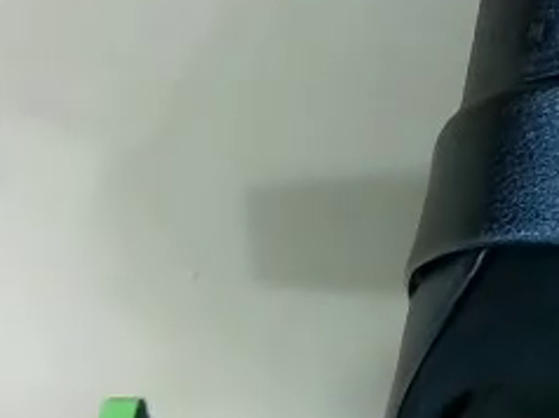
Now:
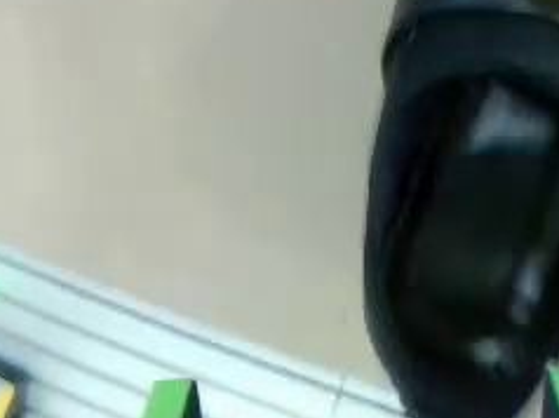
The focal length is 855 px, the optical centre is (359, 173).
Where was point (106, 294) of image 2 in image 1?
out of view
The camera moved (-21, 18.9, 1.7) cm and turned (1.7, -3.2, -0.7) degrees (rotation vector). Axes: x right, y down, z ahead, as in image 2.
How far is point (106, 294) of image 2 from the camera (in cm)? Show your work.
In image 1: out of view, so can't triangulate
Estimated depth ≈ 53.0 cm
